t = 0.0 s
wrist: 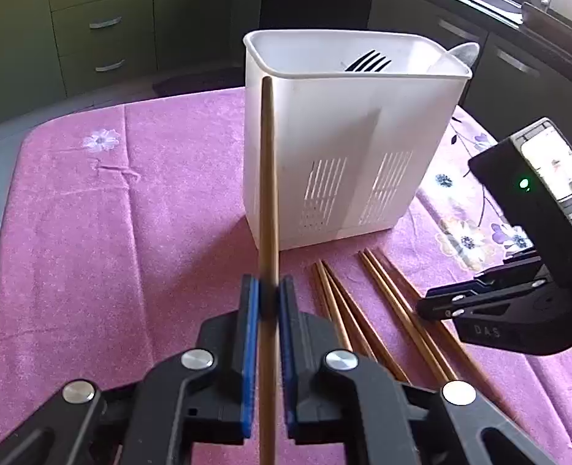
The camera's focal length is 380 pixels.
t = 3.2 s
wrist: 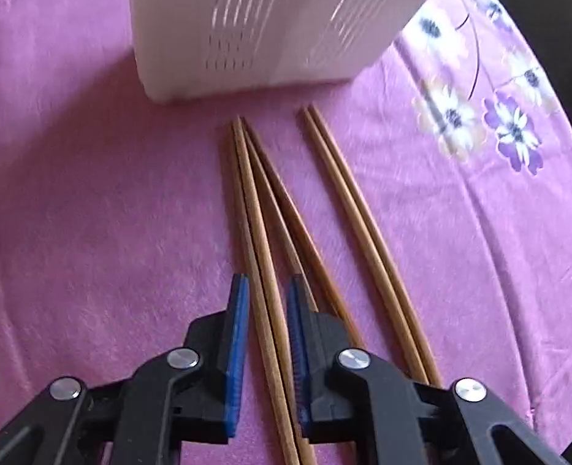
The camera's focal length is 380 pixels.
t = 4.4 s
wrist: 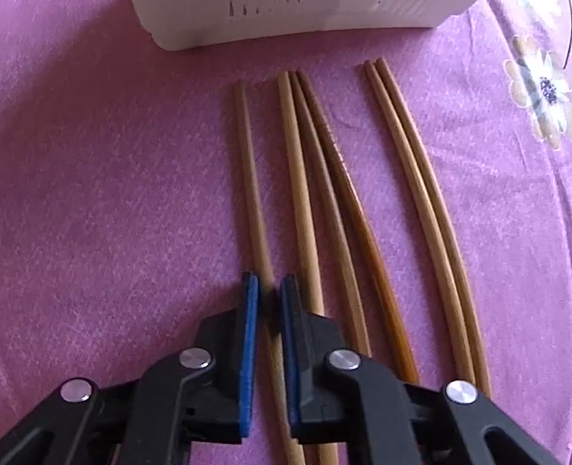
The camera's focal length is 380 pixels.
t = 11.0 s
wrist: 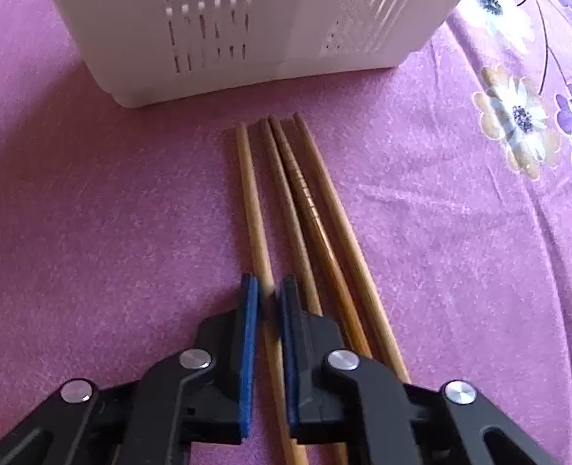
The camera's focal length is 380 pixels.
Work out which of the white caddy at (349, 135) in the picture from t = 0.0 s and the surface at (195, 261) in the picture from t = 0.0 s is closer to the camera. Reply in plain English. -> The white caddy at (349, 135) in the picture from t = 0.0 s sits closer.
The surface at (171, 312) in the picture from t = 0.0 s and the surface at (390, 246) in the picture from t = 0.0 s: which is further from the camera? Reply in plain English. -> The surface at (390, 246) in the picture from t = 0.0 s is further away.
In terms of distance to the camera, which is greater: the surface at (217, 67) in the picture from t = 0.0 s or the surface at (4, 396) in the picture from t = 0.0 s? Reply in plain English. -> The surface at (217, 67) in the picture from t = 0.0 s, I'd say.
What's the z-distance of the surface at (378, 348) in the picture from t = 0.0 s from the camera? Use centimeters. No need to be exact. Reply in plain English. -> It's 26 cm away.
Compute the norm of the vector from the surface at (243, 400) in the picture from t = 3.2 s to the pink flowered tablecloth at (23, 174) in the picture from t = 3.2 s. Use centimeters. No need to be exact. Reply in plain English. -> The distance is about 15 cm.
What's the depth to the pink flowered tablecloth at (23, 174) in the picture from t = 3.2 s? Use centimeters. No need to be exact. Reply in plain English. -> The depth is 15 cm.
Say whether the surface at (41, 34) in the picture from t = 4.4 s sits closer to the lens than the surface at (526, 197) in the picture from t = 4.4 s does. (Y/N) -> Y
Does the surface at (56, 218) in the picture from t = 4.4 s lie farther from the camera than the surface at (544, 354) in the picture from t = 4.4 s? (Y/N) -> N
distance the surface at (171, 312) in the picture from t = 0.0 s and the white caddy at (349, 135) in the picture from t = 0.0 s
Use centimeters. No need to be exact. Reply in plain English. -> They're about 17 cm apart.
